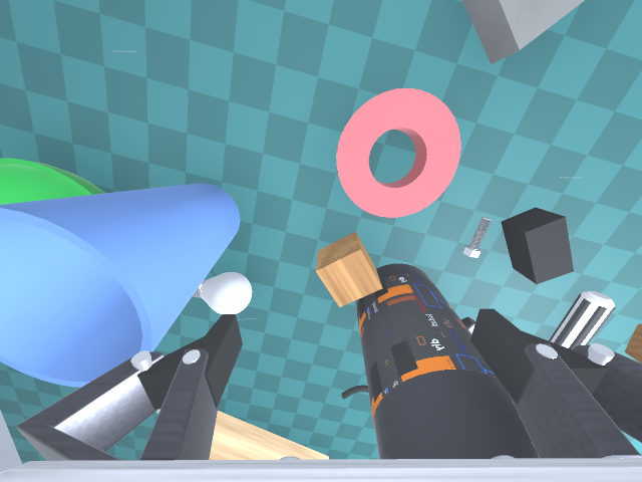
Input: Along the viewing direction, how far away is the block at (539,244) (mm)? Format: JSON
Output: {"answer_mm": 146}
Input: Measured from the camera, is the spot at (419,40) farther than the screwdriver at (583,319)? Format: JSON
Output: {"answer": false}
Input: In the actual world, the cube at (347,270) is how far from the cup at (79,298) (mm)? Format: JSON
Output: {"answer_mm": 129}
